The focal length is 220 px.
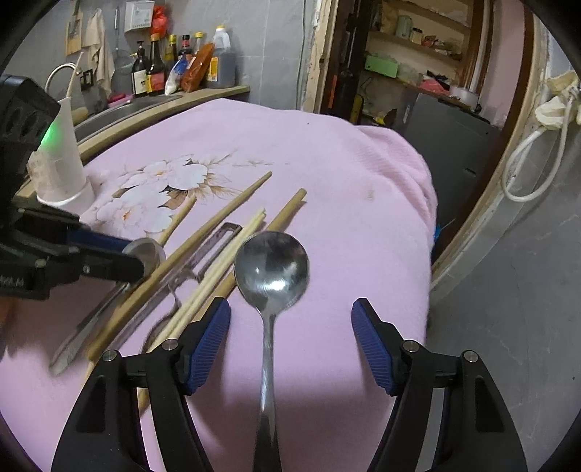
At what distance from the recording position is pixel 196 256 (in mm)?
149

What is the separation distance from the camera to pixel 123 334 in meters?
0.102

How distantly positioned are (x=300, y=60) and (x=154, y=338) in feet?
2.554

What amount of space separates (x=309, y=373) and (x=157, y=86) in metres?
0.940

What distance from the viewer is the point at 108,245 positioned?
11.6cm

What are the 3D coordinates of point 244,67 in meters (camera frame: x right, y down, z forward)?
(-0.155, -0.626, 0.609)

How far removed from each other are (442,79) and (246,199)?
1.905 meters

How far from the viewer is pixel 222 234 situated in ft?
0.544

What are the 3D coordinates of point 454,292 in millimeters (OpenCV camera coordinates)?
(742, 224, 780)

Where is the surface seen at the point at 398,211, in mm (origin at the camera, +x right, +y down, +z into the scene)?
(109, -31, 201)

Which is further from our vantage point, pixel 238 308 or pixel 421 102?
pixel 421 102

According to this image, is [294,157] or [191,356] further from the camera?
[294,157]

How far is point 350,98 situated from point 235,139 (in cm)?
137.4

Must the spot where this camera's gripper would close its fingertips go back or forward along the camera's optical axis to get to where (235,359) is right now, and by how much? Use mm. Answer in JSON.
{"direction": "back", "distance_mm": 24}

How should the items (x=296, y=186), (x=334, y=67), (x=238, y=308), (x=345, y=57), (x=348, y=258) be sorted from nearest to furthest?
(x=238, y=308)
(x=348, y=258)
(x=296, y=186)
(x=334, y=67)
(x=345, y=57)

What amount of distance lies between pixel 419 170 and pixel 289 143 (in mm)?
183

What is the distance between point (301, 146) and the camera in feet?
0.924

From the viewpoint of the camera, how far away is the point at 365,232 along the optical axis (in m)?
0.178

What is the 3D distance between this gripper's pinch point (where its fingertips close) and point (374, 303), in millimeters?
55

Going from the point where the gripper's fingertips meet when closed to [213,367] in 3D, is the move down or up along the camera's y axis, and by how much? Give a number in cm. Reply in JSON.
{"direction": "down", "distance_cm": 2.9}

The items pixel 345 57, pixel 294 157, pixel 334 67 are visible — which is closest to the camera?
pixel 294 157

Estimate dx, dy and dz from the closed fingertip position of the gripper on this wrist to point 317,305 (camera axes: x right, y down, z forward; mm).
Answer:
(17, 2, 3)

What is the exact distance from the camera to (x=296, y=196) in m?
0.200

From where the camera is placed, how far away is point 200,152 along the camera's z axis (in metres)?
0.256

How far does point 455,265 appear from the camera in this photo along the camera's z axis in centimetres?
73.4

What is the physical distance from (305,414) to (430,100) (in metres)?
1.092

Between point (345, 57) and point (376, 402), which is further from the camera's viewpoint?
point (345, 57)
